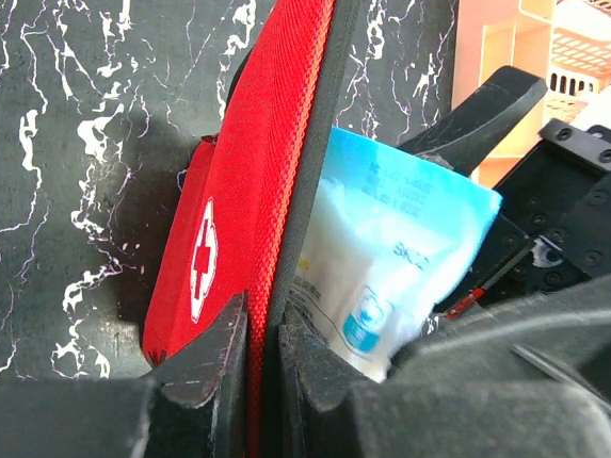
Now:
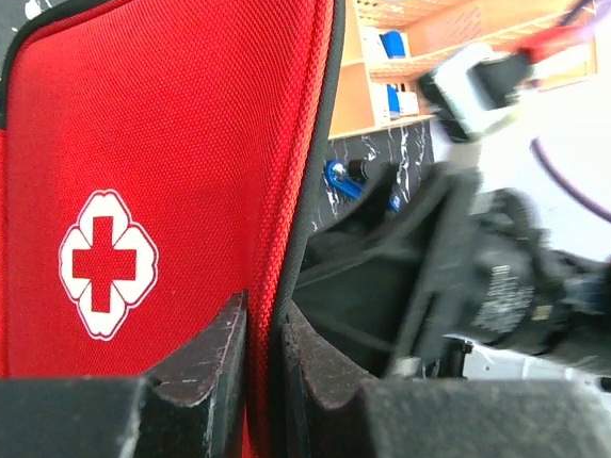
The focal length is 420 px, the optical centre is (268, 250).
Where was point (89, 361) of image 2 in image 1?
hidden
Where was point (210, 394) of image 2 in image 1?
on the gripper
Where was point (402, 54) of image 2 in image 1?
hidden
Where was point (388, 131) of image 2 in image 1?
hidden
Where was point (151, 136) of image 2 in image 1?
hidden
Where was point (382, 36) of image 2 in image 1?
hidden
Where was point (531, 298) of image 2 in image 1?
out of view
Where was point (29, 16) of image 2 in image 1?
hidden
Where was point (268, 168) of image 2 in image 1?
moved
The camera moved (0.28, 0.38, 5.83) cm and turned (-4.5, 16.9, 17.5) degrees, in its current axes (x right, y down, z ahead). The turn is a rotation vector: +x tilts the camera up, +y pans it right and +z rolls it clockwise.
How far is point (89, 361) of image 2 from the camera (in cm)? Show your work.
Same point in image 1: hidden, so can't triangulate
Depth by eye ≈ 19.7 cm
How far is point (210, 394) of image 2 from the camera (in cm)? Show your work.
Same point in image 1: it moves with the camera, so can't triangulate
Depth by eye ≈ 6.3 cm
